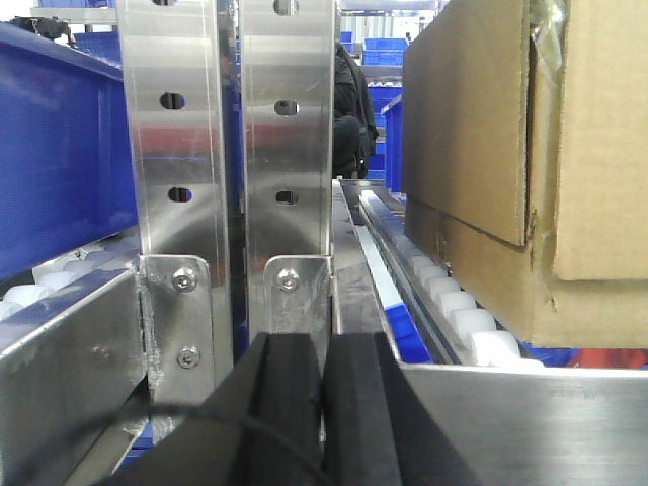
What distance separates point (174, 368) from the camera?
28.9 centimeters
Tell me: point (497, 294) or point (312, 375), which is nearer the camera?
point (312, 375)
depth of the carton at (506, 172)
27.2 centimeters
